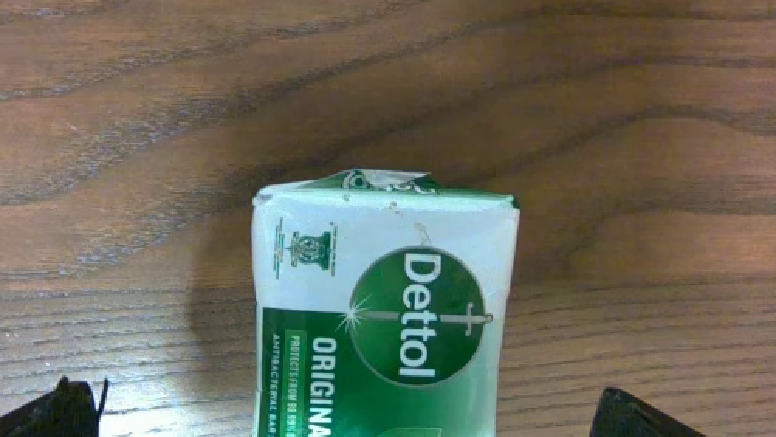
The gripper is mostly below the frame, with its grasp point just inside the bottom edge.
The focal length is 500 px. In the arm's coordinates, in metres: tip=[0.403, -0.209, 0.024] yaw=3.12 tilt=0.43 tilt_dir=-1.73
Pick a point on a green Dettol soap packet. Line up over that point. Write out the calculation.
Green Dettol soap packet: pixel (386, 247)
Where the gripper would land: (340, 421)
Offset right in the image ≈ 0.008 m
Offset up in the image ≈ 0.034 m
Image right, in the arm's axes = (cos(yaw), sin(yaw)) = (cos(3.12), sin(3.12)) = (-1.000, 0.022)
Image up, in the arm's axes = (-sin(yaw), cos(yaw)) = (-0.022, -1.000)
Move = offset right × image right + offset up × image up = 0.008 × (-1.000, 0.022) + 0.034 × (-0.022, -1.000) = (-0.009, -0.034) m
Target = tip + move = (0.403, -0.209) + (-0.009, -0.034) = (0.394, -0.243) m
Distance to move = √((-0.009)² + (-0.034)²) = 0.035 m
Lined up before moving (within 0.02 m)? 0.035 ≥ 0.02, so no
